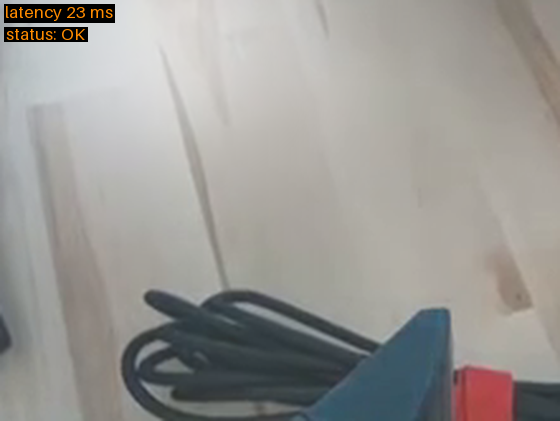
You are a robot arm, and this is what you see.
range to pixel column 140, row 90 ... 285 millimetres.
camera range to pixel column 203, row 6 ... 299 millimetres.
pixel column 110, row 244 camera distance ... 261 millimetres.
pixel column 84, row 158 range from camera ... 274 millimetres.
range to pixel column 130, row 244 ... 260 millimetres.
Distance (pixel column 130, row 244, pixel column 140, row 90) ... 55 millimetres.
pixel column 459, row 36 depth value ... 290 millimetres.
